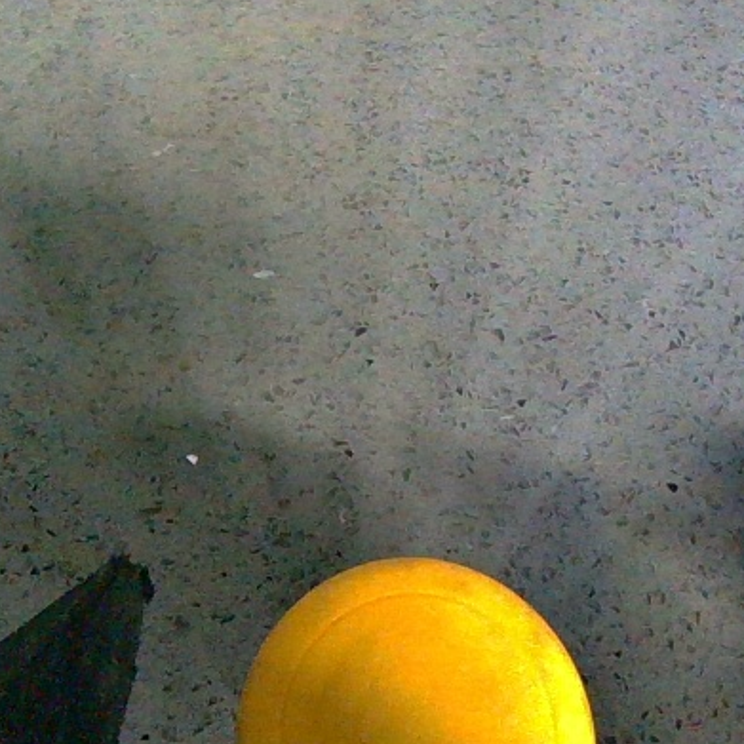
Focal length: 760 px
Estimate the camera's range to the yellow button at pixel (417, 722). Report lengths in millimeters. In this image, the depth of the yellow button at pixel (417, 722) is roughly 75 millimeters.
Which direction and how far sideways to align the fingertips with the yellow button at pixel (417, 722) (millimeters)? To line the gripper up with the yellow button at pixel (417, 722), it needs to move 5 millimeters to the left.
